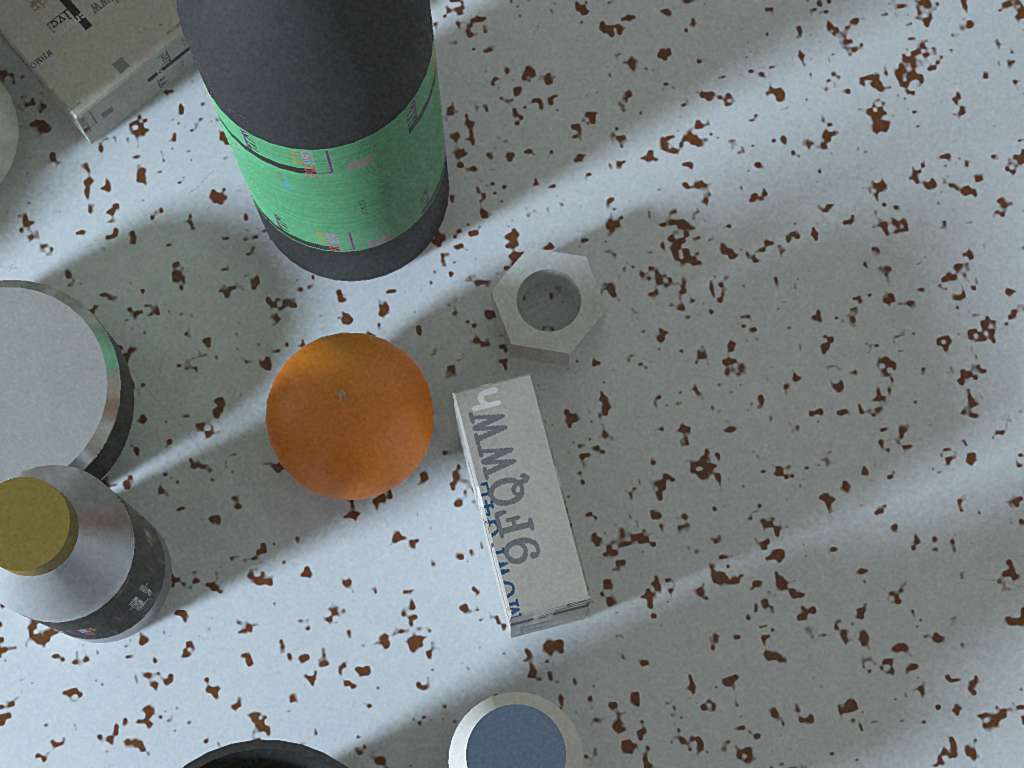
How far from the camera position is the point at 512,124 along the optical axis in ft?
2.537

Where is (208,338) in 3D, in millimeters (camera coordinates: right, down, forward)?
(-118, -18, 754)

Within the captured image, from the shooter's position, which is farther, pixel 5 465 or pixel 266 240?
pixel 266 240

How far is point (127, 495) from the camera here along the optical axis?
740 mm

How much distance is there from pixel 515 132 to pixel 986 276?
193mm

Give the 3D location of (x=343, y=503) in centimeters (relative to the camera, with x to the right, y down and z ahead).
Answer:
(-6.4, 4.5, 73.9)

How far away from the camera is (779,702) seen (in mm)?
722

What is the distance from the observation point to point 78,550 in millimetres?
629

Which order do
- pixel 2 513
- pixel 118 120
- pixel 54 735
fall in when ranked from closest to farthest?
1. pixel 2 513
2. pixel 54 735
3. pixel 118 120

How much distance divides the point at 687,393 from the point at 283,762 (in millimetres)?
213

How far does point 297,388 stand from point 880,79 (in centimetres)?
26.8

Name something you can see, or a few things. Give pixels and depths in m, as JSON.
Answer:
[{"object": "bottle", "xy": [79, 556], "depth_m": 0.630}, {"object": "box", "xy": [521, 505], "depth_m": 0.669}]

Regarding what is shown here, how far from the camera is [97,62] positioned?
74.9cm

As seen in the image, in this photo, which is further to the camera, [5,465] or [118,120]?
[118,120]

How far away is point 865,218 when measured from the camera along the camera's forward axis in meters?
0.764

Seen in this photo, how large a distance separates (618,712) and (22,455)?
9.37 inches

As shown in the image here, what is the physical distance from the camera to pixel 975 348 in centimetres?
75.2

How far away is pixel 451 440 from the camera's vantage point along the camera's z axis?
0.744m
